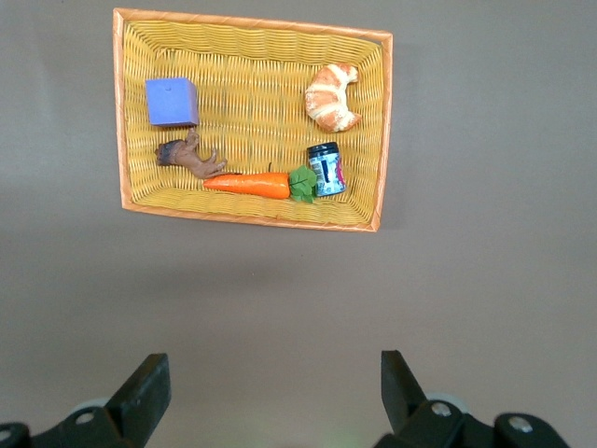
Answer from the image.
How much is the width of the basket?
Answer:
393 millimeters
